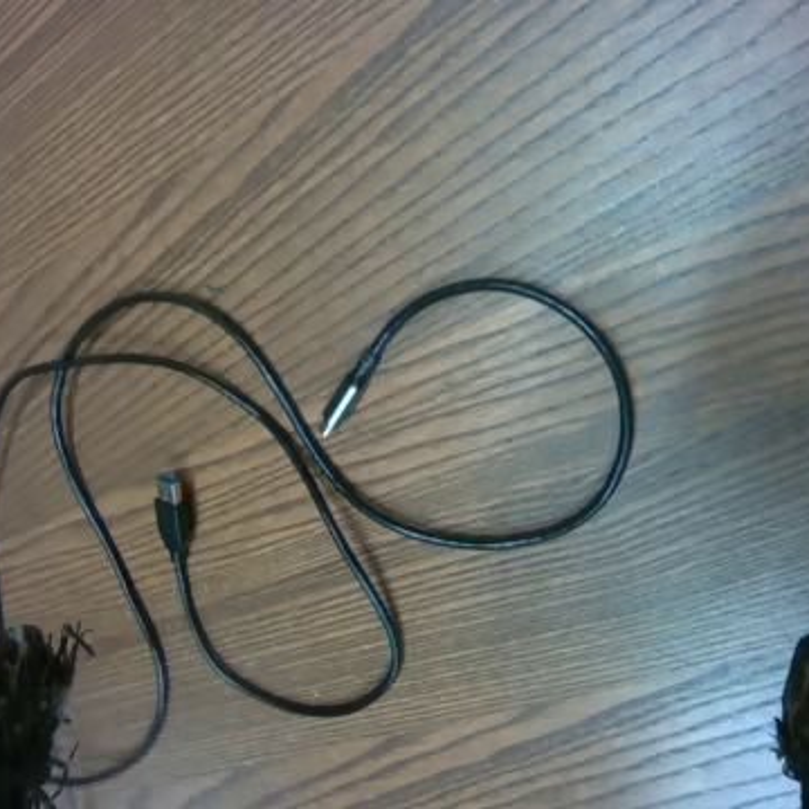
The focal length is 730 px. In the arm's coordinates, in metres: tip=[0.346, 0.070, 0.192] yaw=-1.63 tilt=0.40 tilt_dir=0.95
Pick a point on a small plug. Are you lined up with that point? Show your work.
Small plug: pixel (174, 504)
Spot straight below the gripper: (611, 385)
Error right in the image ~ -0.208 m
Error up in the image ~ -0.075 m
Image right, in the arm's axes = (cos(yaw), sin(yaw)) = (cos(-1.63), sin(-1.63)) = (-0.059, -0.998)
Image up, in the arm's axes = (-sin(yaw), cos(yaw)) = (0.998, -0.059)
Move = error right * image right + error up * image up = -0.208 * (-0.059, -0.998) + (-0.075) * (0.998, -0.059) = (-0.063, 0.212) m
Goal = tip + move = (0.346, 0.070) + (-0.063, 0.212) = (0.283, 0.282) m
Length of the move = sqrt((-0.063)**2 + 0.212**2) = 0.221 m
Lined up (within 0.02 m)? 0.221 >= 0.02, so no
